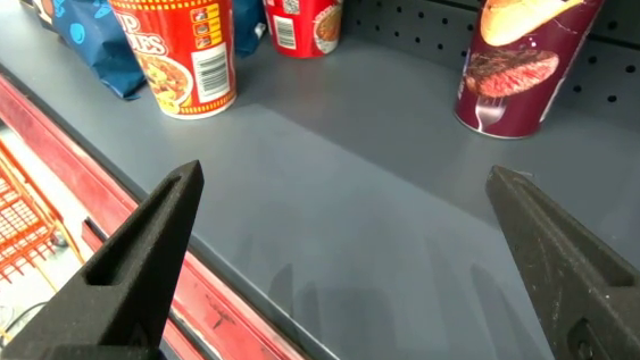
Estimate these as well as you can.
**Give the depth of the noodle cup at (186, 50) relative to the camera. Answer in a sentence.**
The noodle cup at (186, 50) appears at a camera distance of 247 mm.

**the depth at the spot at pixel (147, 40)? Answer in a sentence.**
The image puts the spot at pixel (147, 40) at a depth of 241 mm.

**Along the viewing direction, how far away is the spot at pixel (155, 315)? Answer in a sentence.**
From the lens, the spot at pixel (155, 315) is about 85 mm away.

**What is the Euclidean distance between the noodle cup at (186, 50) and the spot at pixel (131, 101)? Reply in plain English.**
Straight-line distance, the noodle cup at (186, 50) to the spot at pixel (131, 101): 94 mm.

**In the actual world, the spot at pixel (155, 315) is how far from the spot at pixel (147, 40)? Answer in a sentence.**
Taking depth into account, the spot at pixel (155, 315) and the spot at pixel (147, 40) are 211 mm apart.

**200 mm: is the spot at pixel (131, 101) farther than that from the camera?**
yes

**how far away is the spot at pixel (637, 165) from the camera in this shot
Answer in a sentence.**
The estimated depth of the spot at pixel (637, 165) from the camera is 263 mm.

